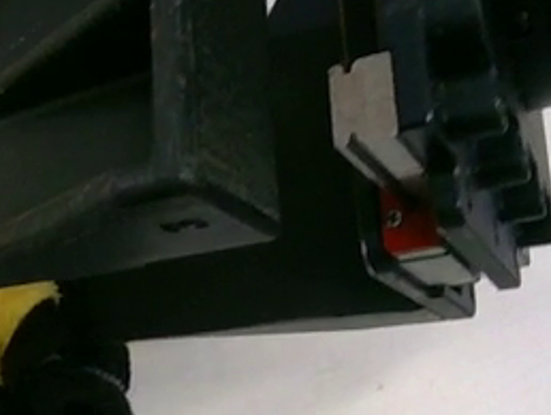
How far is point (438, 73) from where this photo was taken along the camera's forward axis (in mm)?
88

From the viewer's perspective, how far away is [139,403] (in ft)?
0.603

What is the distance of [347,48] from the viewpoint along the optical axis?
0.120 meters

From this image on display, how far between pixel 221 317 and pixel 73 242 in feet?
0.212

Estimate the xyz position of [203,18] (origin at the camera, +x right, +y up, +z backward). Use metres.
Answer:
(-0.007, 0.018, -0.084)

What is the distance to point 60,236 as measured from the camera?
0.291ft

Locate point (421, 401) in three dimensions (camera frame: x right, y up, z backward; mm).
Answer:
(41, -54, -234)

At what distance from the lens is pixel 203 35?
0.083 m

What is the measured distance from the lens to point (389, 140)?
0.086 metres

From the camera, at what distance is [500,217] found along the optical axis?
11.7 cm

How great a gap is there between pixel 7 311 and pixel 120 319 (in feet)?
0.072

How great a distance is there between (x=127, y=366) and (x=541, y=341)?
6.18 inches

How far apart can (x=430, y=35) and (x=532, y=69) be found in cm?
3.1

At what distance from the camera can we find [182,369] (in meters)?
0.193

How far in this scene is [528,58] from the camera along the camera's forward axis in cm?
11.0

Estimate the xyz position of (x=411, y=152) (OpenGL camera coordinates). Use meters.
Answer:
(0.014, 0.005, -0.089)
